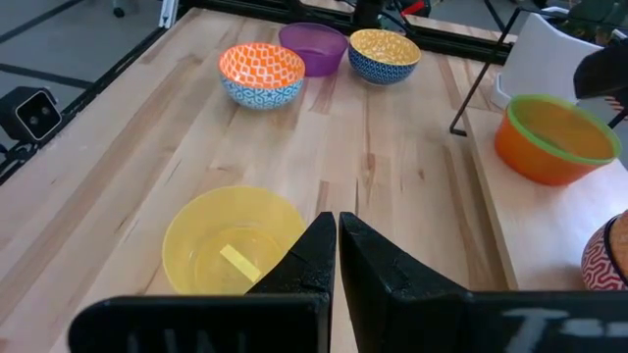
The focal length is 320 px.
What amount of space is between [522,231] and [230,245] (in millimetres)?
284

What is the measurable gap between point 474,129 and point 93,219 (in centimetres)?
44.6

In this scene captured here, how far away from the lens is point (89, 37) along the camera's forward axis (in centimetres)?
217.4

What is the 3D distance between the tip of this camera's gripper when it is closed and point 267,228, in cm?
21.9

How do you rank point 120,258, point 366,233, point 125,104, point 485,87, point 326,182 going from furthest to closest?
1. point 485,87
2. point 125,104
3. point 326,182
4. point 120,258
5. point 366,233

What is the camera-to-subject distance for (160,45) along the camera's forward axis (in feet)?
1.762

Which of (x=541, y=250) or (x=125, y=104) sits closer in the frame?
(x=541, y=250)

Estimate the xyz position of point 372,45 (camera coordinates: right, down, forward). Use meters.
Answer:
(0.107, -0.234, 0.565)

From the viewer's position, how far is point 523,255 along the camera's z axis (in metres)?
0.292

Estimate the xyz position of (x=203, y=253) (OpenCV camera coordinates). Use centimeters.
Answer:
(-10.0, 7.0, 29.6)

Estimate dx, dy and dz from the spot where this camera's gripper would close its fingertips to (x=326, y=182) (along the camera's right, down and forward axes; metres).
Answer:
(0.006, -0.013, 0.268)

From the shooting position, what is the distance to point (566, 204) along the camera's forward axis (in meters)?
0.343

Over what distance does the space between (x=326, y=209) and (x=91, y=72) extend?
216.1 centimetres

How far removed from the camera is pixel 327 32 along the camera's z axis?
1.891ft

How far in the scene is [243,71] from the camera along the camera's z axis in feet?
1.563

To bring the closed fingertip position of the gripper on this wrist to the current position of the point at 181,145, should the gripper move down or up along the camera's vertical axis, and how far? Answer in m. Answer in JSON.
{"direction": "up", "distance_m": 0.058}

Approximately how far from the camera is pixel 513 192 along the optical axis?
34.7 centimetres

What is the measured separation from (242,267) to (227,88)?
0.776 ft

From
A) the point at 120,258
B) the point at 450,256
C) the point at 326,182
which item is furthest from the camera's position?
the point at 326,182

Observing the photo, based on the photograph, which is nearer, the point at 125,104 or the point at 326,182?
the point at 326,182

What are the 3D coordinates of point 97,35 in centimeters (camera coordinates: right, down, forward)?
(-147.7, -98.3, 219.6)

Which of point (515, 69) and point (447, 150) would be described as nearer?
point (447, 150)

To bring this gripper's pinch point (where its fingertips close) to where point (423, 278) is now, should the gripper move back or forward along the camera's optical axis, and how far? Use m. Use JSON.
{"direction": "back", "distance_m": 0.044}

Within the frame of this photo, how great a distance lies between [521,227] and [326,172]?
212mm

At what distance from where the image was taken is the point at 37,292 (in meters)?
0.258

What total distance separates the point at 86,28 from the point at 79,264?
2.652 metres

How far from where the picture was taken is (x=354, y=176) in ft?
1.283
